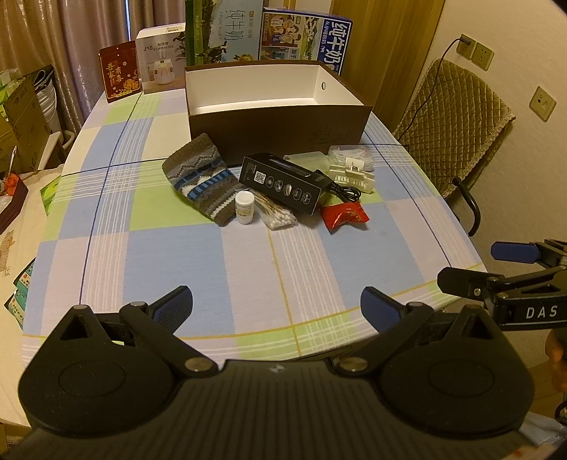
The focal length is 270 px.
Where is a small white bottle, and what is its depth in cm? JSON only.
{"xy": [245, 207], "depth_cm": 37.2}
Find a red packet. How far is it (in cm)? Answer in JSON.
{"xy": [118, 74], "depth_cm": 54.1}
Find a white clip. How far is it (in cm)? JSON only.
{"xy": [352, 173], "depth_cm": 47.0}
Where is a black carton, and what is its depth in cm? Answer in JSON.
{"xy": [283, 182], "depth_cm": 38.6}
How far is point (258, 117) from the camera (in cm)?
42.2
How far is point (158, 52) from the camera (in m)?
0.53
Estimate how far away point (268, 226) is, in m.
0.39
